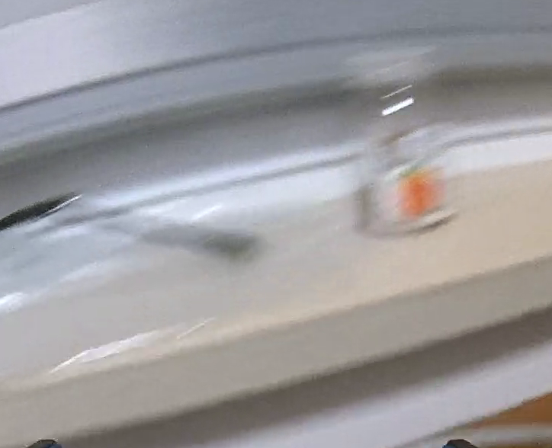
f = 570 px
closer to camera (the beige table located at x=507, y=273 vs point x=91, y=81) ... The beige table located at x=507, y=273.
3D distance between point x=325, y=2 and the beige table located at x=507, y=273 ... 16.9 centimetres.
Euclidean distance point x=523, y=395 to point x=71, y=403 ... 24.5 centimetres.
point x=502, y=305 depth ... 22.9 centimetres.
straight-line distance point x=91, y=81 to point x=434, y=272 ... 18.8 centimetres.
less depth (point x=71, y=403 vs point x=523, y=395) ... Point x=71, y=403.
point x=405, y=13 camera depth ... 30.3 centimetres.
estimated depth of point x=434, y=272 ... 22.9 centimetres.
